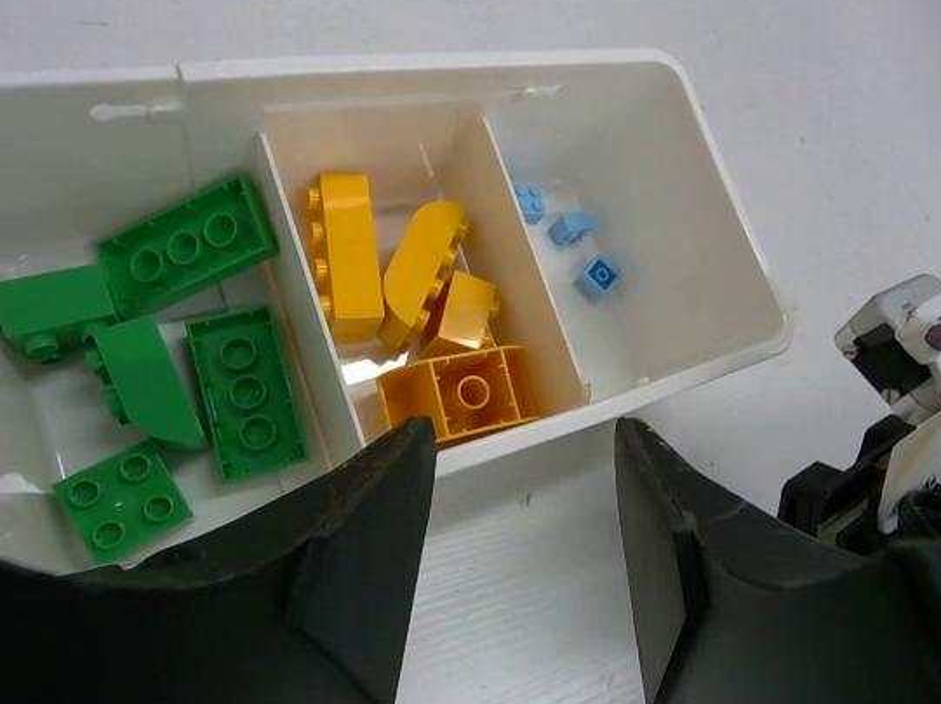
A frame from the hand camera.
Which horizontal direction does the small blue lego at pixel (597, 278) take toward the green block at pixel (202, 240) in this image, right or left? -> left
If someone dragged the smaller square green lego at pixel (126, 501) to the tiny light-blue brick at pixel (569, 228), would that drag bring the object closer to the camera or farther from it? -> farther
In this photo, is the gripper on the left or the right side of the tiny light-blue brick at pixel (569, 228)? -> left
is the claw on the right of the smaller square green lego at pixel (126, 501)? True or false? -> true
